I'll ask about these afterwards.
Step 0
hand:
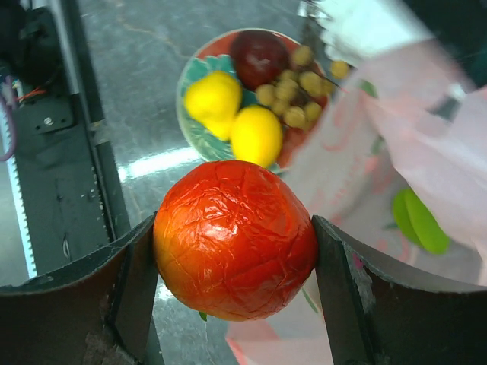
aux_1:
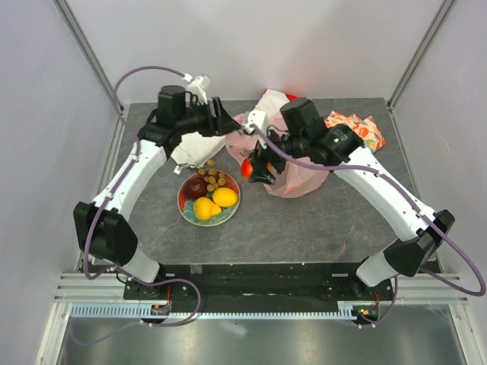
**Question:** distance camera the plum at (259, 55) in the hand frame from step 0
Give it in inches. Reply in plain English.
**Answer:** The depth is 14.7 inches.

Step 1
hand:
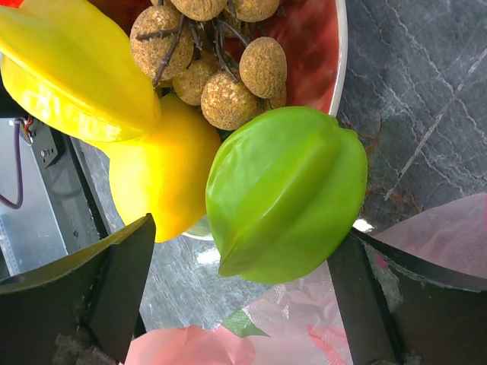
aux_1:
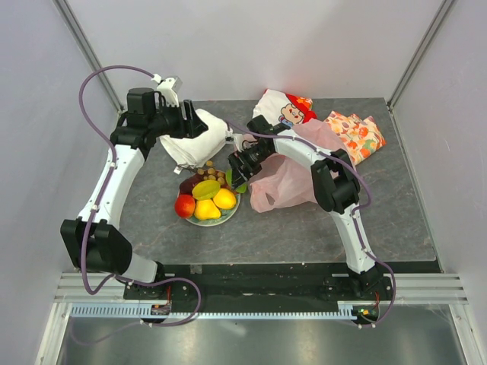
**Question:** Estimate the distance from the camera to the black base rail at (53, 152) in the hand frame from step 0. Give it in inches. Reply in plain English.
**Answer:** The depth is 17.7 inches.

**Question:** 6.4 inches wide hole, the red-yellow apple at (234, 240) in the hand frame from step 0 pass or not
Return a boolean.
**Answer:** True

